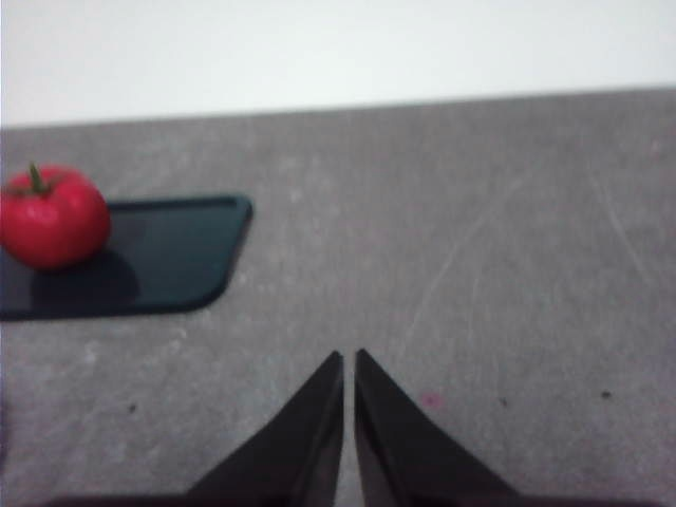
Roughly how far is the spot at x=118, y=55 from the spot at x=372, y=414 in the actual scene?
27.9 inches
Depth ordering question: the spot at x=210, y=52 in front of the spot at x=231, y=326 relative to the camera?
no
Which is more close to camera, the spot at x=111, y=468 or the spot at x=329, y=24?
the spot at x=111, y=468
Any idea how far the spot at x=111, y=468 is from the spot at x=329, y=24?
22.9 inches
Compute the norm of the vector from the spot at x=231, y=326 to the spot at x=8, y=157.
18.6 inches
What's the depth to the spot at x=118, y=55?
25.7 inches
